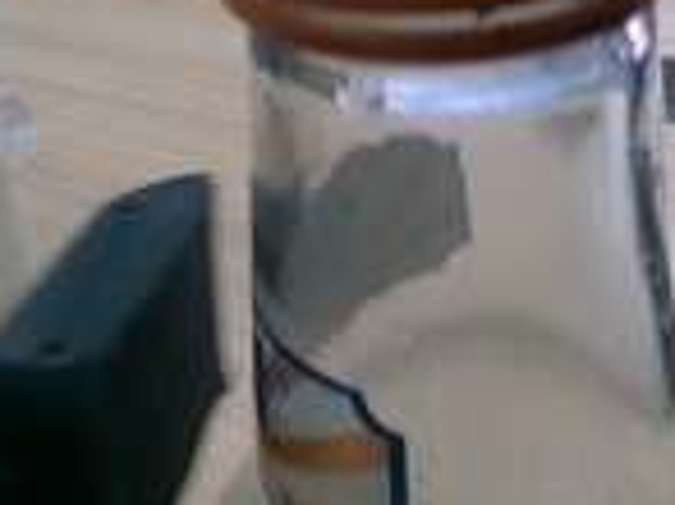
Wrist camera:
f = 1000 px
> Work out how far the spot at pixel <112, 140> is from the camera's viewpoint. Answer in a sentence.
The distance from the camera to the spot at pixel <112, 140> is 15.9 inches.
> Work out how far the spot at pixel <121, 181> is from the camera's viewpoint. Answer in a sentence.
The distance from the camera to the spot at pixel <121, 181> is 14.9 inches.
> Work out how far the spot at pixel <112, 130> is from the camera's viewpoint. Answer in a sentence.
The distance from the camera to the spot at pixel <112, 130> is 16.1 inches.
